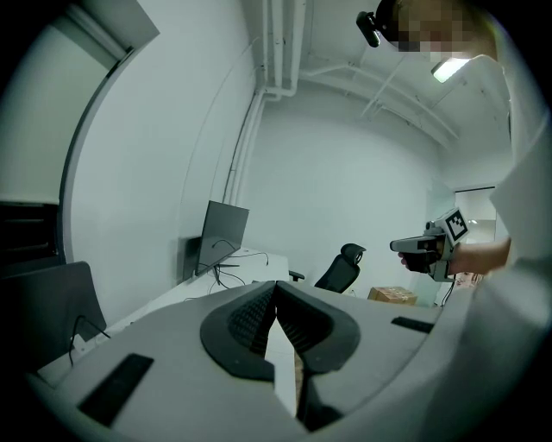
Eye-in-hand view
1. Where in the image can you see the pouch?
not in the image
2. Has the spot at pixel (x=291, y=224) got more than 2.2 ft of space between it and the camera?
yes
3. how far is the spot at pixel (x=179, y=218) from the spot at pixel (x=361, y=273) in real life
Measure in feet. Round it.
7
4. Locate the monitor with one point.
(x=222, y=235)
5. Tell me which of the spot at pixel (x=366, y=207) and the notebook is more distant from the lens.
notebook not found
